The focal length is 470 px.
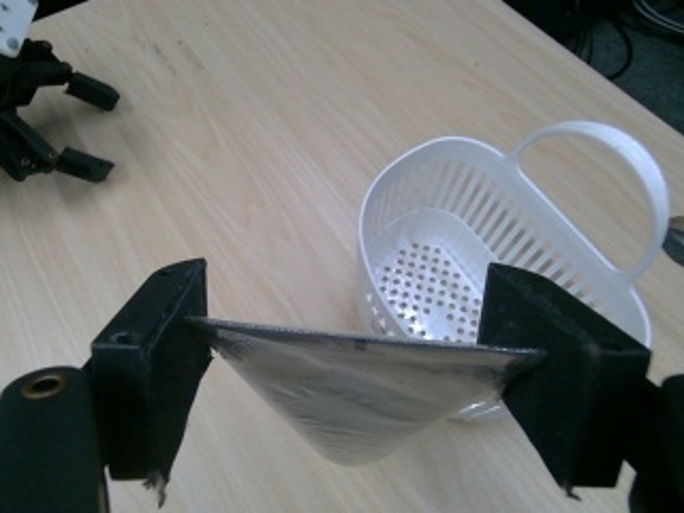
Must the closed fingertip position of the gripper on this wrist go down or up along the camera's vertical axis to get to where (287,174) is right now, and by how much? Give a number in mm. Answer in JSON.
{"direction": "up", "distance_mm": 76}

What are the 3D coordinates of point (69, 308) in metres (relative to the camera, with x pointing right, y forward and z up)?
(-0.202, 0.326, -0.039)

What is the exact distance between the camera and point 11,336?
0.314m

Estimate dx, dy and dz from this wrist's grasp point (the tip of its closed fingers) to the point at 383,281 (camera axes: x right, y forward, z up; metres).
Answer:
(0.032, 0.241, -0.012)

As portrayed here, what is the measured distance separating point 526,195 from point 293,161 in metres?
0.196

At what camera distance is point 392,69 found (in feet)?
1.495

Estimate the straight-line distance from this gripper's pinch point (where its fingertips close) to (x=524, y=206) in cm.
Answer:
20.7

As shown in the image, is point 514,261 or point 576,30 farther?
point 576,30

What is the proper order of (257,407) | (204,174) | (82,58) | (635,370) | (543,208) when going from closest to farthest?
1. (635,370)
2. (543,208)
3. (257,407)
4. (204,174)
5. (82,58)

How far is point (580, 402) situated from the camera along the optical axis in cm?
7.3

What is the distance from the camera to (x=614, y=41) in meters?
1.534

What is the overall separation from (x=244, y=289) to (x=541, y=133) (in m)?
0.217

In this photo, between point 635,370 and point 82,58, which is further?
point 82,58

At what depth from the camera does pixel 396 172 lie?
28.5cm

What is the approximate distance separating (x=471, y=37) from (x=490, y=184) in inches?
10.10

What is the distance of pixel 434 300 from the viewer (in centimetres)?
34.5

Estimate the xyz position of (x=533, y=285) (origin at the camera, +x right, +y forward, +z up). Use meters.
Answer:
(0.036, 0.092, -0.006)

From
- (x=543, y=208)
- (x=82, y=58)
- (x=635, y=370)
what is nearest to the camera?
(x=635, y=370)

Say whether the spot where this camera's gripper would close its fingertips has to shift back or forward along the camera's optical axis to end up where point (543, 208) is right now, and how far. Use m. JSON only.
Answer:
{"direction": "forward", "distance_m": 0.160}

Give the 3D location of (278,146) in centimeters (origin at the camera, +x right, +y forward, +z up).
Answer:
(-5.6, 40.5, 9.7)

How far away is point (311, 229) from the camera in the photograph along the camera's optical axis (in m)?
0.370

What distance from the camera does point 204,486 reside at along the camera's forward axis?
28.1 centimetres

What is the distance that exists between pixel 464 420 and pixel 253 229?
0.205 metres

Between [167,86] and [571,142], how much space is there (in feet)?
1.223

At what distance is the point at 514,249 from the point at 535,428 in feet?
0.795

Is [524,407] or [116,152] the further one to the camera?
[116,152]

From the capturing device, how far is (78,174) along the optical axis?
1.160 feet
